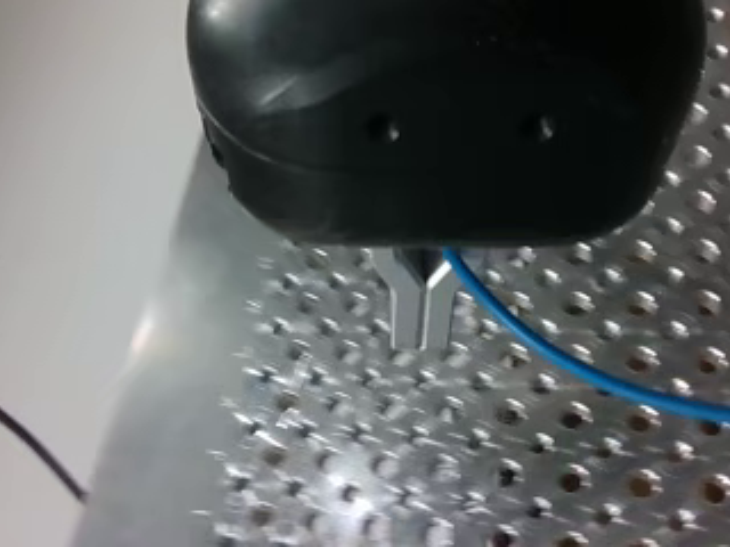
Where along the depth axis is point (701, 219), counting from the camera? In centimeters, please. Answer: 24.1 cm.
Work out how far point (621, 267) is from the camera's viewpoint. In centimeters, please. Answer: 24.1 cm.
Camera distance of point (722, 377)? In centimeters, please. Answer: 21.4 cm.
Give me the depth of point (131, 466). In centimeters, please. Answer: 25.7 cm.
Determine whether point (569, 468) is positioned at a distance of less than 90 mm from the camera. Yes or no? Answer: No.
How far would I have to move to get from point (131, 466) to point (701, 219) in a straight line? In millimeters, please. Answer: 223 mm.
